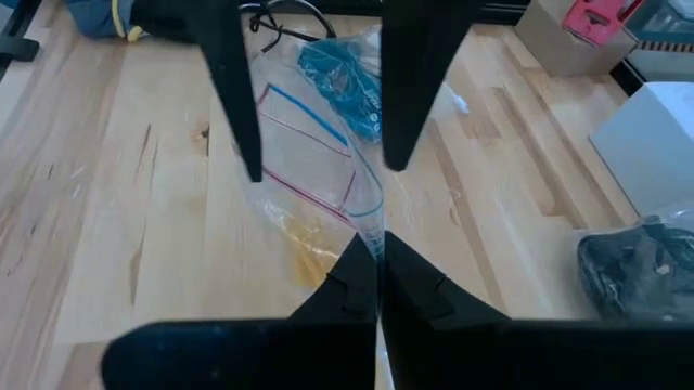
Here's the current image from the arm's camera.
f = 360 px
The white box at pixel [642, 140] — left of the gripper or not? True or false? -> false
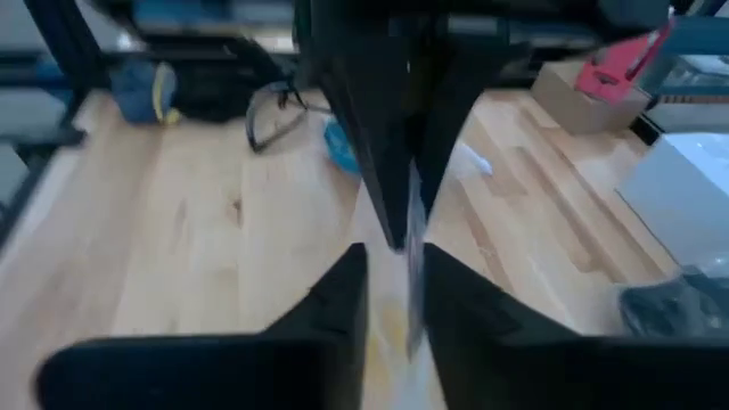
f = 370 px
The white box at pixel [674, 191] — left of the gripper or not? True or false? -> false
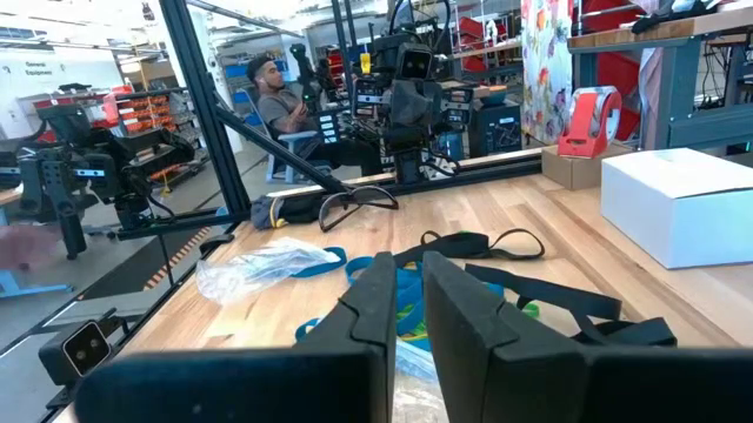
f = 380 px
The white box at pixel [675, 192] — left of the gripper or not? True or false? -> false
